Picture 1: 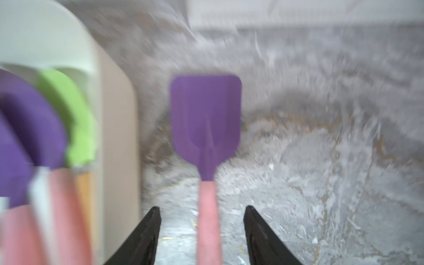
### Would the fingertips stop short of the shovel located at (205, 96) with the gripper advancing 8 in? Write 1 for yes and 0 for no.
0

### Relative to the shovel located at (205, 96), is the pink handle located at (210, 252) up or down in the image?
Down.

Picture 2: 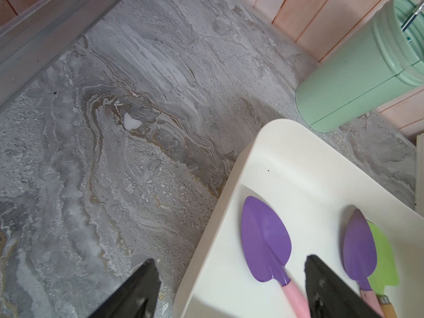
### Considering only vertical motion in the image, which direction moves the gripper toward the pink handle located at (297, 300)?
Down.

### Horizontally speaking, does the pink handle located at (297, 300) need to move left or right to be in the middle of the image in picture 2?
Left.

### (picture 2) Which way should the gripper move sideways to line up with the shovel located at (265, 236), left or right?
Right.

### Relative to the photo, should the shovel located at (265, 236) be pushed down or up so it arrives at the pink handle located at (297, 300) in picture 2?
Down.

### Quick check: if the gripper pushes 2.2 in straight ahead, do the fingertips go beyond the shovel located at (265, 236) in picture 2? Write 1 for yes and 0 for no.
0

